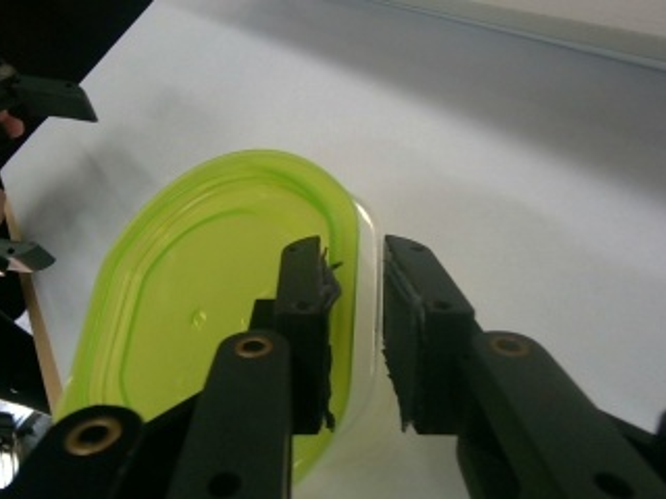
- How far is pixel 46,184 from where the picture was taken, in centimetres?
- 34.6 cm.
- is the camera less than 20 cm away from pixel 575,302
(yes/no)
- Yes.
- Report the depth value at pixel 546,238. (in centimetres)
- 15.0 cm.
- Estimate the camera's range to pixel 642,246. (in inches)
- 5.3 in.
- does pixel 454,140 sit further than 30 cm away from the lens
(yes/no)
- No.
